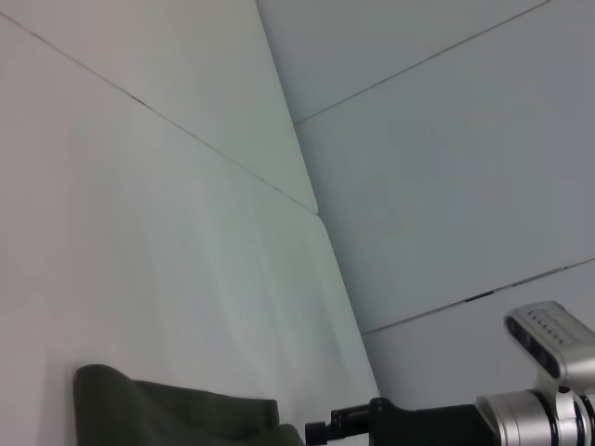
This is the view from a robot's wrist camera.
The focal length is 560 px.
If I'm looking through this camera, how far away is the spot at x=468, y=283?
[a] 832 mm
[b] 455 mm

[a] 832 mm

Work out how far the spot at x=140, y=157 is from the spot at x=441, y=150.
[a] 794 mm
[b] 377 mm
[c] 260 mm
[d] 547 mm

[d] 547 mm

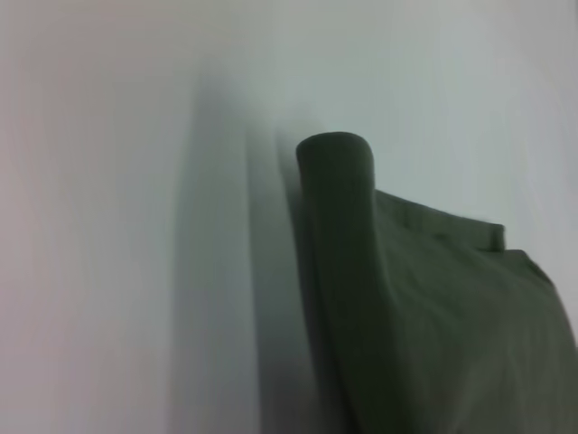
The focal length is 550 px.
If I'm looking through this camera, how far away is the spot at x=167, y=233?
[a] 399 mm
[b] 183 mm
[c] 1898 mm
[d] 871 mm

[b] 183 mm

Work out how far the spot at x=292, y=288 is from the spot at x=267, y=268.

15 mm

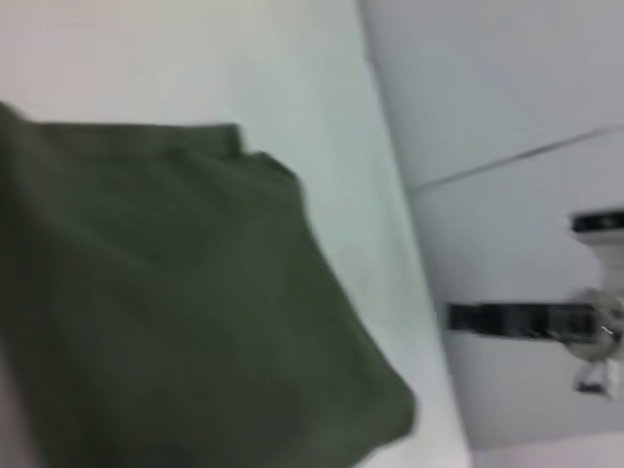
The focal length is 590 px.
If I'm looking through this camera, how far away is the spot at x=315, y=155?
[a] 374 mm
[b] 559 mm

[b] 559 mm

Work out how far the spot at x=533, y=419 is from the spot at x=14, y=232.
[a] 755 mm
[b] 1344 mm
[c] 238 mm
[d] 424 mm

[a] 755 mm

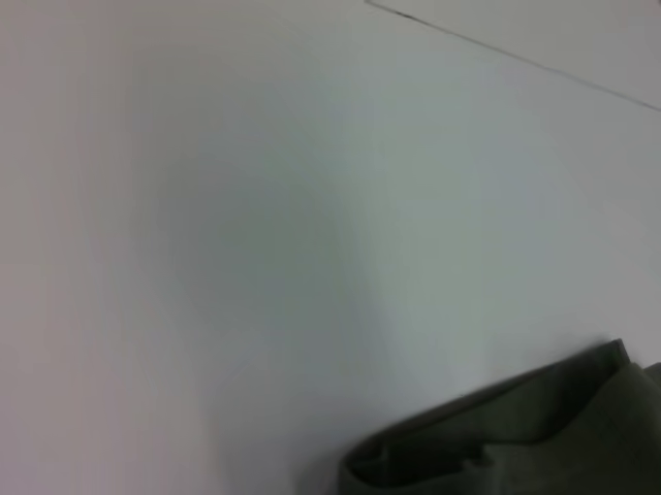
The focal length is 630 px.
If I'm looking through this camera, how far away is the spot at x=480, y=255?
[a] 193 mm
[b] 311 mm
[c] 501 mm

[b] 311 mm

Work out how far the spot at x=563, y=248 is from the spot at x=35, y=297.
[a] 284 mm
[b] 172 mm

[a] 284 mm

